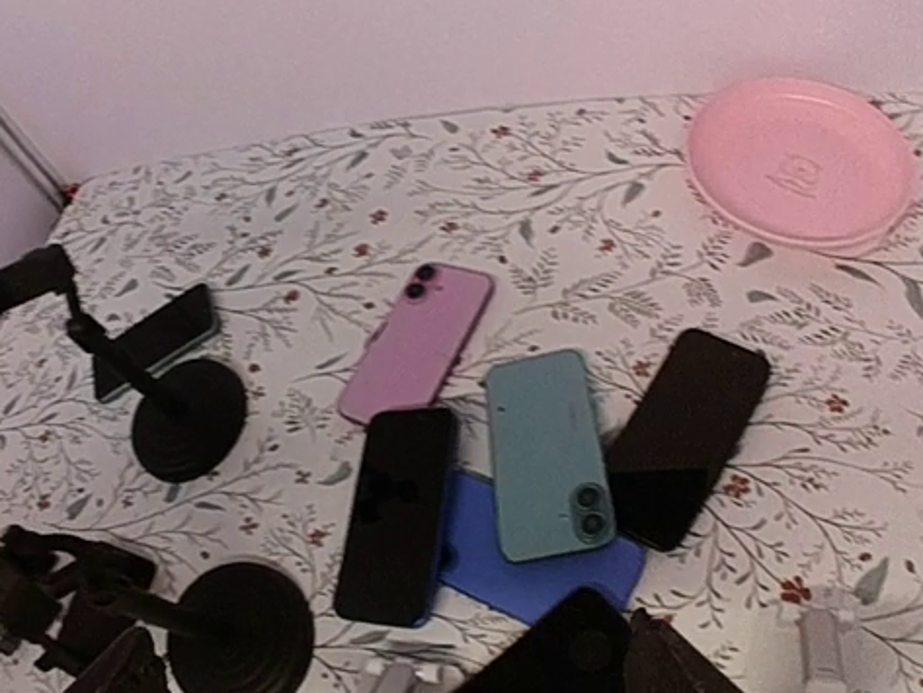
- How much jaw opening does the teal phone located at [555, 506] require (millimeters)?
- 69 mm
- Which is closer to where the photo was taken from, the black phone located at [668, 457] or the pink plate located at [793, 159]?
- The black phone
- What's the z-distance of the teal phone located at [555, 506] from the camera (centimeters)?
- 38.3 cm
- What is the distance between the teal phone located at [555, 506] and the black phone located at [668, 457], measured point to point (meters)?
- 0.078 m
